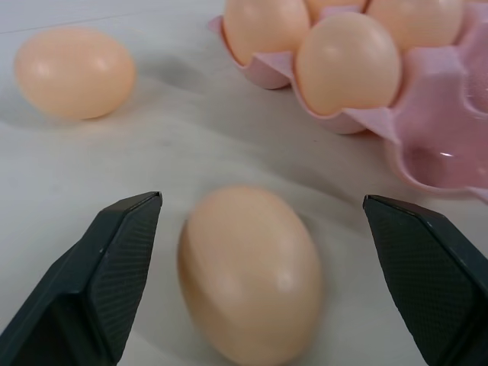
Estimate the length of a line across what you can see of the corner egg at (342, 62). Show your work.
True size ~ 4.1 cm
Opposite edges: (295, 70), (398, 54)
Size in the image = sqrt((398 - 295)**2 + (70 - 54)**2) = 104 px
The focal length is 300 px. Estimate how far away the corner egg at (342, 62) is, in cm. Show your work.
Depth = focal length * true size / size in the image = 300 * 4.1 / 104 = 11.8 cm
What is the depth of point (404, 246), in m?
0.08
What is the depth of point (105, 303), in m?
0.06
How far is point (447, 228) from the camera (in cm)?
6.9
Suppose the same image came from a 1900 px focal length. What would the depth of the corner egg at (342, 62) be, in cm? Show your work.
Depth = focal length * true size / size in the image = 1900 * 4.1 / 104 = 74.9 cm
